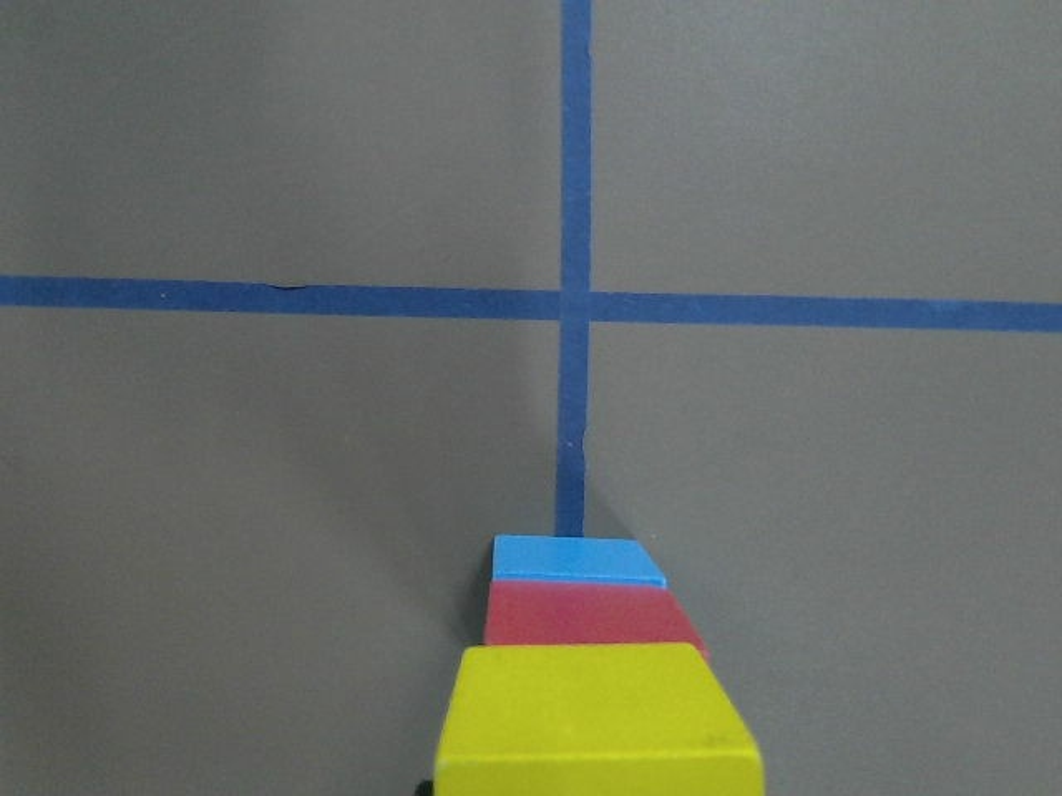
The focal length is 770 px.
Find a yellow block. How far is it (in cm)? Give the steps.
Position in the image: (594, 720)
Opposite edges: (447, 719), (740, 719)
Apparent size = 740 - 447 = 293 px
Real size ~ 5.0 cm
Distance from the camera = focal length * real size / apparent size = 770 * 5.0 / 293 = 13.1 cm
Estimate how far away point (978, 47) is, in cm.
25.8
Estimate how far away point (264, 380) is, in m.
0.259
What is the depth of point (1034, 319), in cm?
26.4
